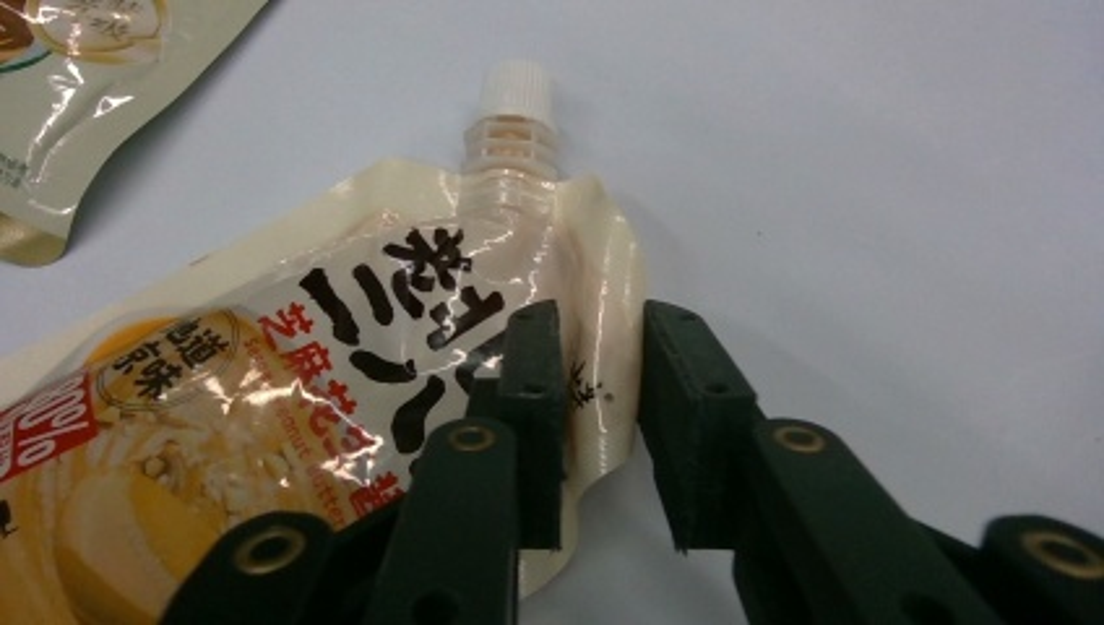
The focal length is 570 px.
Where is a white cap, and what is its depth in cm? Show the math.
Location: (519, 84)
Edges: (486, 85), (551, 95)
Apparent size = √((551 - 486)² + (95 - 85)²) = 66 px
Physical size ≈ 1.6 cm
Depth = focal length · physical size / apparent size = 570 · 1.6 / 66 = 13.8 cm
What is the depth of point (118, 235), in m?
0.130
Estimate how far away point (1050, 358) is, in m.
0.124
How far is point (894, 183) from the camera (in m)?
0.140
